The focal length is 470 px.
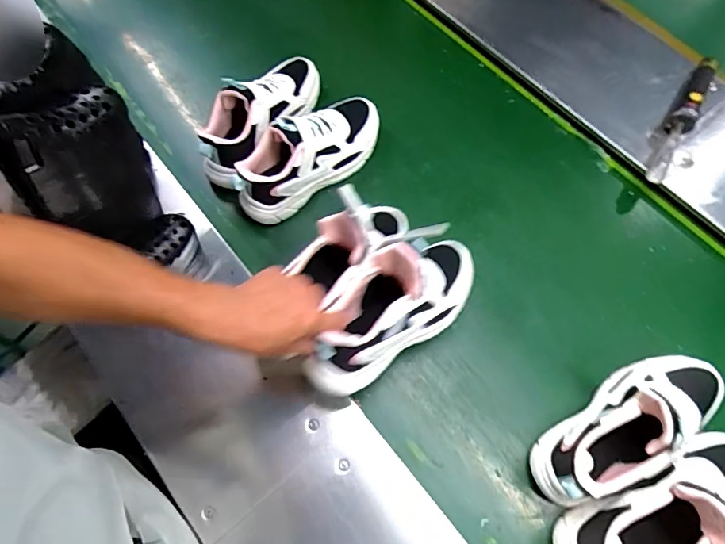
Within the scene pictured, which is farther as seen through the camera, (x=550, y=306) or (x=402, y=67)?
(x=402, y=67)

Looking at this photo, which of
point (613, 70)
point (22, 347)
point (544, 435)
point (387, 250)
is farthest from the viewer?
point (22, 347)

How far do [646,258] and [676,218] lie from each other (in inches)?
3.50

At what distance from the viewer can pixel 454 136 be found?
770 millimetres

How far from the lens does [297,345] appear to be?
0.495 metres

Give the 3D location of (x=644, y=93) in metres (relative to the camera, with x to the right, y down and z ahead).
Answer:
(0.486, -0.309, 0.817)

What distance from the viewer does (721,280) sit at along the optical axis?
68.4 cm

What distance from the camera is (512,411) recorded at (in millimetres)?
633

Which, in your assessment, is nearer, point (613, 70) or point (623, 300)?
point (623, 300)

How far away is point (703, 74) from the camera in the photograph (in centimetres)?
74.5

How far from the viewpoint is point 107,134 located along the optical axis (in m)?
0.550

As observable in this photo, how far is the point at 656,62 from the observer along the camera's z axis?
810 mm

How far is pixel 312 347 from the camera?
0.510 m

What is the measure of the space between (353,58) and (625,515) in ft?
3.971

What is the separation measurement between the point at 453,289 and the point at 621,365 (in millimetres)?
264

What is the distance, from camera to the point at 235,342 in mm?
442

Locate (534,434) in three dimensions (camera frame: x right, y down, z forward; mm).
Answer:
(223, 212, 618)

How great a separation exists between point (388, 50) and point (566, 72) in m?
0.544

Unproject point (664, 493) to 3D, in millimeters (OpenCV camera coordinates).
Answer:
(316, 232, 500)

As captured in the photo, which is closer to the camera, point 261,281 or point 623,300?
point 261,281

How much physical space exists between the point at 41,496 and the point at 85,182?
37.2 centimetres

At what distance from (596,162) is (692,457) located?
44.4cm

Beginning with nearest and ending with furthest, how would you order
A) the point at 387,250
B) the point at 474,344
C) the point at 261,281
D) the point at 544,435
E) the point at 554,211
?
the point at 261,281 < the point at 387,250 < the point at 544,435 < the point at 474,344 < the point at 554,211
